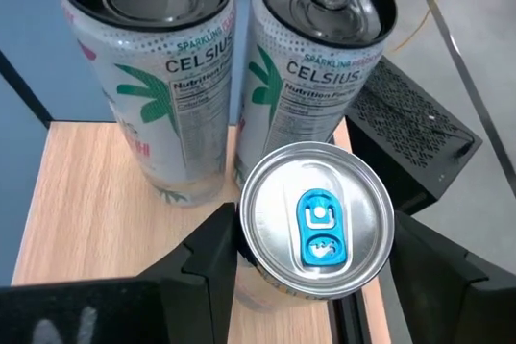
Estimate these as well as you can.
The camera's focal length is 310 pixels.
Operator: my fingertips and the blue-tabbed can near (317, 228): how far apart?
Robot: 0.010 meters
